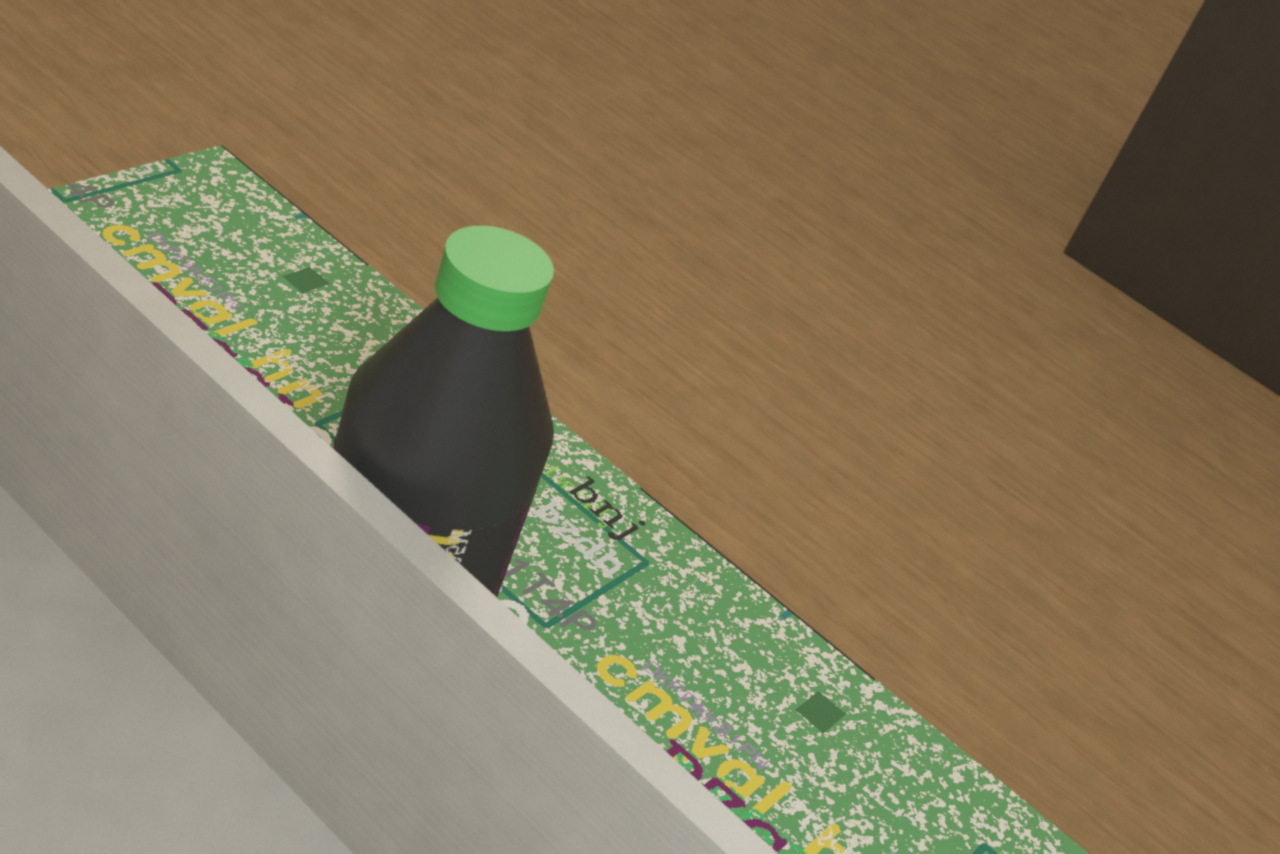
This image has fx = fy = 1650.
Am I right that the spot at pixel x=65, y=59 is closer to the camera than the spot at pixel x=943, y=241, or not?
yes
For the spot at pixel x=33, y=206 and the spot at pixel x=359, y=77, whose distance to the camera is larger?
the spot at pixel x=359, y=77
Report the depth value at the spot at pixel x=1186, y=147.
approximately 2.70 m
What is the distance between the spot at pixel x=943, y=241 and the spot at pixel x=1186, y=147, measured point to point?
approximately 0.42 m
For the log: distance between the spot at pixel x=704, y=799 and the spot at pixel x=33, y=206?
approximately 0.27 m
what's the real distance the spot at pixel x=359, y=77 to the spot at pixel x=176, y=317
approximately 2.22 m
